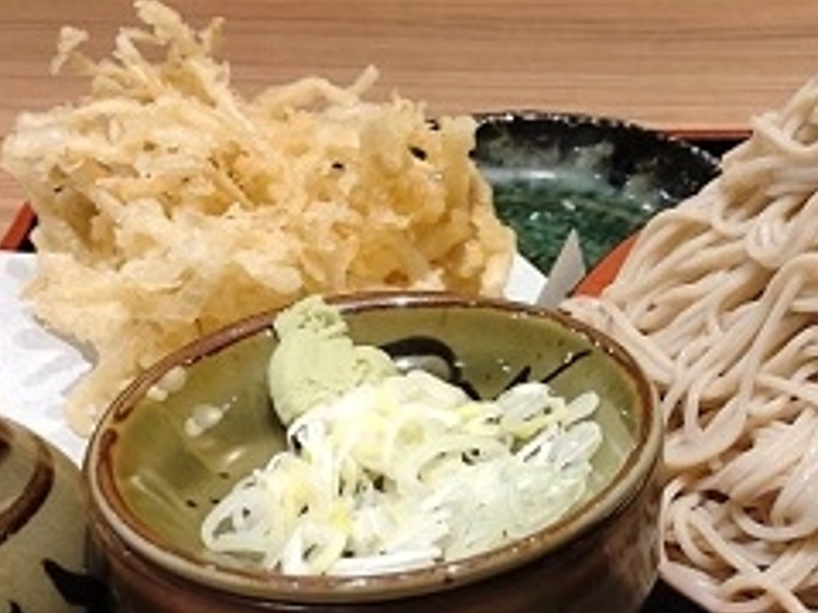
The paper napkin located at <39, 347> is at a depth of 55.5 cm.
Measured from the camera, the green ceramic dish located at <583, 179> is 63.9 cm away.
